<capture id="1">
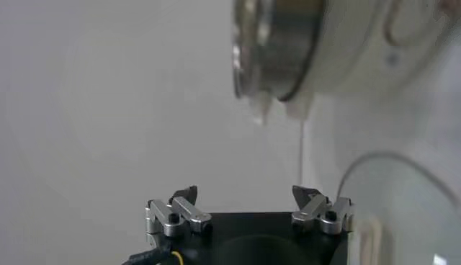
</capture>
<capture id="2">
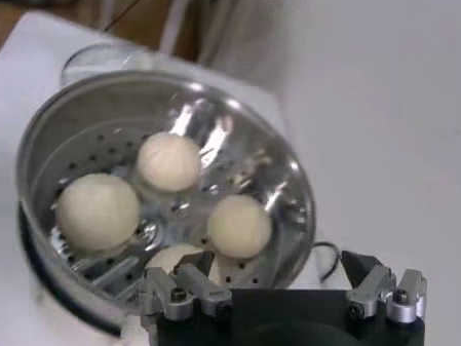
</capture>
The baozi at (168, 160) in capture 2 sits 38.8 cm from the camera.
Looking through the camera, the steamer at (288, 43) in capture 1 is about 24.0 cm away.
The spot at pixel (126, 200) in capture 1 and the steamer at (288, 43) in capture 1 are 62.2 cm apart.
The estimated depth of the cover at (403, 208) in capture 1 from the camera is 31.7 cm.
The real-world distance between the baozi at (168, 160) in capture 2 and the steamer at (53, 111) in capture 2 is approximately 12.0 cm.
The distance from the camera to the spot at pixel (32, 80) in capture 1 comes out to 61.8 cm.
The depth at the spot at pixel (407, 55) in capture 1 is 32.2 cm.
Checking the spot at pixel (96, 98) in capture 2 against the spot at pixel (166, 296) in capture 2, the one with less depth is the spot at pixel (166, 296) in capture 2.
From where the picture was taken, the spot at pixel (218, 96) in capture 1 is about 65.7 cm away.
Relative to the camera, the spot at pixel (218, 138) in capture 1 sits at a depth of 66.8 cm.
